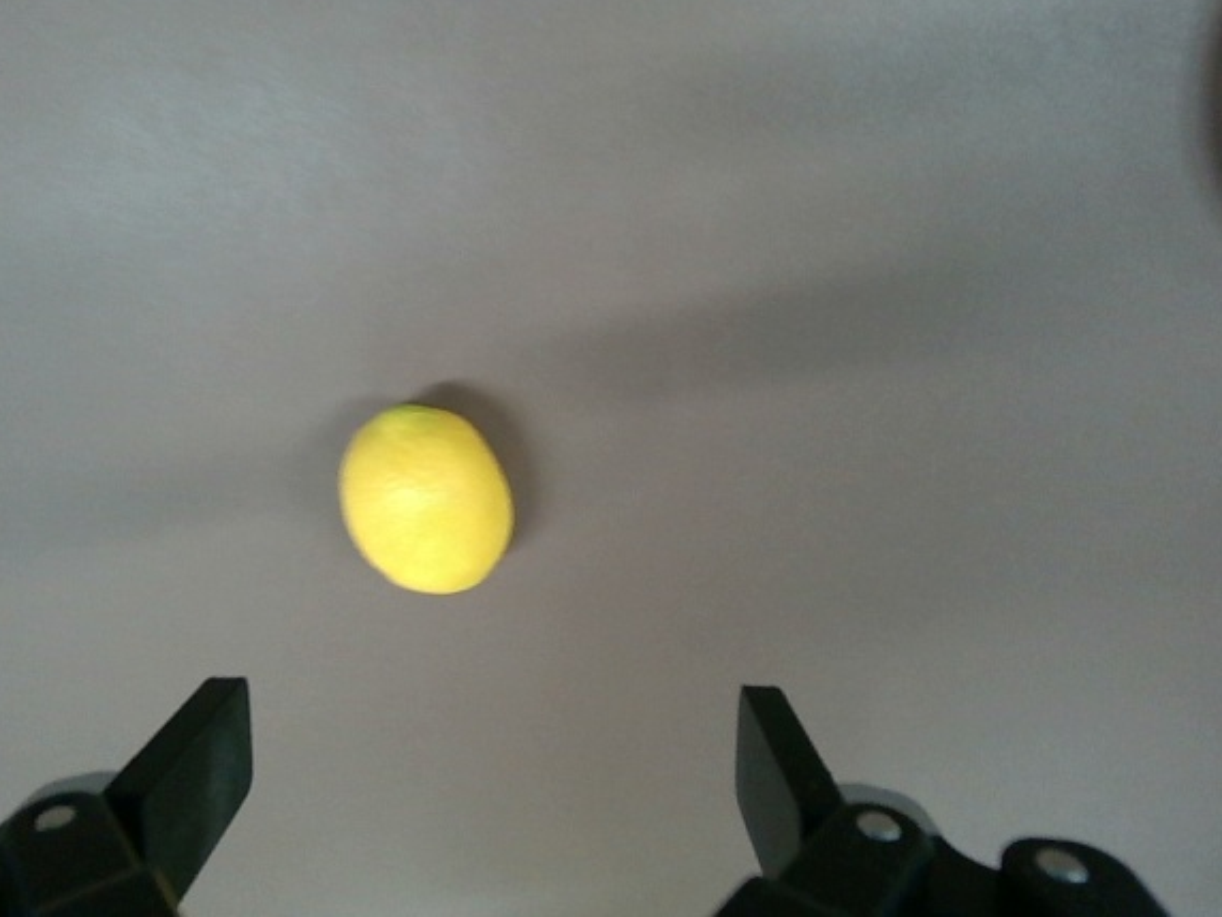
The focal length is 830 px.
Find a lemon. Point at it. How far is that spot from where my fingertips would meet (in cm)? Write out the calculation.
Where the fingertips would meet: pixel (495, 726), depth ≈ 16.4 cm
Lemon: pixel (424, 484), depth ≈ 33.4 cm
Ahead = object depth − fingertip depth = 33.4 − 16.4 = 17.0 cm
Right of the fingertips ≈ -3.9 cm
Down from the fingertips ≈ -3.4 cm
Distance = √(ahead² + right² + down²) = √(17.0² + (-3.9)² + (-3.4)²) = 17.8 cm
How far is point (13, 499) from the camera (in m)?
0.40
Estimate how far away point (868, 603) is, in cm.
41.4
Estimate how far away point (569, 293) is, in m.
0.36
